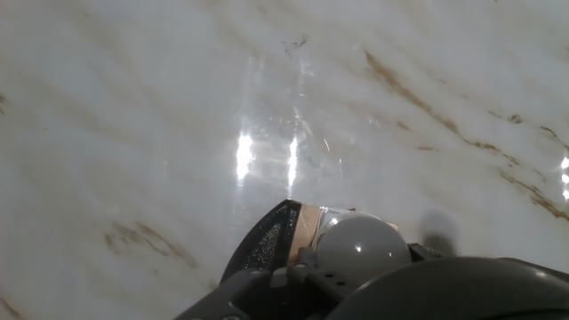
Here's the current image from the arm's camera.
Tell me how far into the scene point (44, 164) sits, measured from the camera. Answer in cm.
31.4
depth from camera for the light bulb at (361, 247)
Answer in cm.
18.5
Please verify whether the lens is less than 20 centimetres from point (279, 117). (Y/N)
N.
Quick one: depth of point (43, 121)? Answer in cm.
31.8
